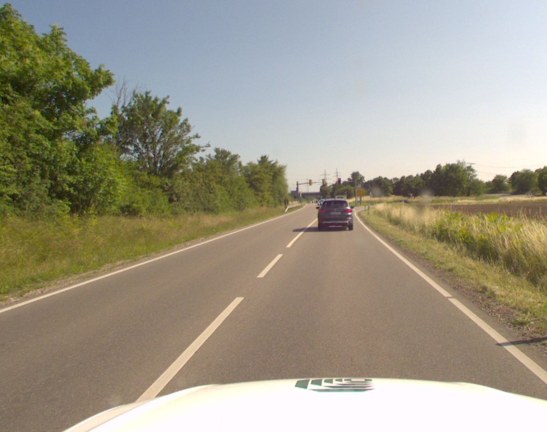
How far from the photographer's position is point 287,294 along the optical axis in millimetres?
7648

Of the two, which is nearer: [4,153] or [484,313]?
[484,313]

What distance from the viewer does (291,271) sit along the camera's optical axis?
10.1 m

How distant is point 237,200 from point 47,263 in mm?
31674

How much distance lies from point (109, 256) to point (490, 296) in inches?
401

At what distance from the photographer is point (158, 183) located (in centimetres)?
2674

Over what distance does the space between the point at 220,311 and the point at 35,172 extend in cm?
1258

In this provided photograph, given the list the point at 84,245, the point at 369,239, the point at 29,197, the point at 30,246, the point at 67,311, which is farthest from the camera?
the point at 369,239

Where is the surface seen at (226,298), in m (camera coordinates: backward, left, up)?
(-7.54, 0.68, -1.26)

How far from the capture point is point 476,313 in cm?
594

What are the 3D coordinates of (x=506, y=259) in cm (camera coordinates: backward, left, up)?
(-1052, -550, -101)

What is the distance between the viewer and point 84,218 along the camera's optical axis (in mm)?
17567

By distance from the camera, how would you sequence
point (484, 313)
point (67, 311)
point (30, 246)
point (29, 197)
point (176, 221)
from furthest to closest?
point (176, 221) > point (29, 197) > point (30, 246) > point (67, 311) > point (484, 313)

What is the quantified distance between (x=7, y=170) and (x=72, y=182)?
3.55 metres

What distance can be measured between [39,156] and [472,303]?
1500 cm

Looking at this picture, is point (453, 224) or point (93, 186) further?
point (93, 186)

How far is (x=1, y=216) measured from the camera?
15198 mm

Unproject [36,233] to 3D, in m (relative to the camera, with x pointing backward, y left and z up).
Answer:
(-14.13, 6.54, -0.45)

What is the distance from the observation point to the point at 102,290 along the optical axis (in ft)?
28.5

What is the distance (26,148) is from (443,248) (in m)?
14.2

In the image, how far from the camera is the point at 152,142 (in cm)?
2889

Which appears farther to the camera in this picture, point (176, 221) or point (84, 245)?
point (176, 221)

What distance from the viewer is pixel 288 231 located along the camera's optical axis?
23.2m
